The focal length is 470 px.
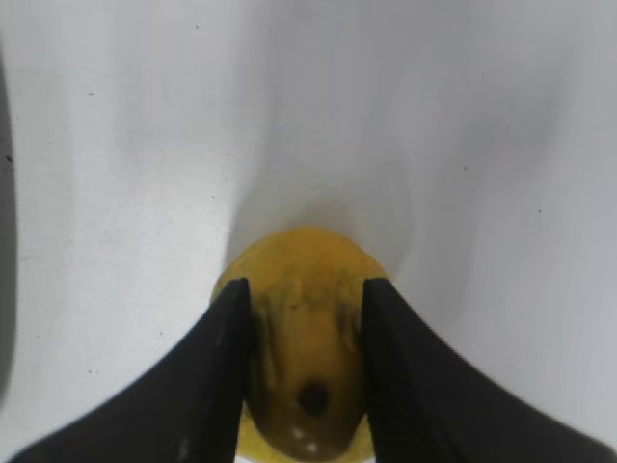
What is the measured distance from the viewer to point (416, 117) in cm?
16.4

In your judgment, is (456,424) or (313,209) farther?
(313,209)

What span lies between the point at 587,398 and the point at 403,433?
164mm

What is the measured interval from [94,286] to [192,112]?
0.249 feet

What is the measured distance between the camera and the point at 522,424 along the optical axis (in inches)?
2.49

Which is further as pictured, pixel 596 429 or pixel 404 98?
pixel 596 429

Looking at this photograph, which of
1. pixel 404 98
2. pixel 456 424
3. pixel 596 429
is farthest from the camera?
pixel 596 429

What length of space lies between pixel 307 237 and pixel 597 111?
0.370 ft

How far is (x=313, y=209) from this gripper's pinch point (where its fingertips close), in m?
0.058

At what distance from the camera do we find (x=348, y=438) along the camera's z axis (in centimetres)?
9.7

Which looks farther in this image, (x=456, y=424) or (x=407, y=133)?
(x=407, y=133)

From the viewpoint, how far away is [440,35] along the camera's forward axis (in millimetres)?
157

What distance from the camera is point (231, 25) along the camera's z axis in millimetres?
153

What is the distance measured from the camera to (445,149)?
0.168 m

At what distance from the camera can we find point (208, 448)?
0.222 ft

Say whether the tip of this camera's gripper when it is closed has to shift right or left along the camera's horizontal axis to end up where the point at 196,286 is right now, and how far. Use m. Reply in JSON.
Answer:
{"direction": "left", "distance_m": 0.042}

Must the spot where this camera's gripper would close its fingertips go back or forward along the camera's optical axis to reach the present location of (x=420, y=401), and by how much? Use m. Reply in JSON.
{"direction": "back", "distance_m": 0.051}

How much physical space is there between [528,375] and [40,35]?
0.721 ft

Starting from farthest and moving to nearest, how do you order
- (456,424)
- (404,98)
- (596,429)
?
1. (596,429)
2. (404,98)
3. (456,424)

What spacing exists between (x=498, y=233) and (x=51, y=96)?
0.538 ft

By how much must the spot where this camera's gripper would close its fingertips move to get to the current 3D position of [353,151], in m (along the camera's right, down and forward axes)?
(0.016, -0.047, 0.046)

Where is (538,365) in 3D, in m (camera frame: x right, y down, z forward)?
(0.093, 0.062, 0.195)

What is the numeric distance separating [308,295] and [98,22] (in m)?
0.112

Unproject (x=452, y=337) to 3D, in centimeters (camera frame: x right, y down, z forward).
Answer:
(5.7, 4.9, 19.0)

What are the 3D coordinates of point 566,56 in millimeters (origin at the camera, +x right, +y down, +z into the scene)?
(86, -53, 160)

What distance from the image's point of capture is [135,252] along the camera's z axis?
175 millimetres

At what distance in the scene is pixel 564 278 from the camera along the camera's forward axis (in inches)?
7.25
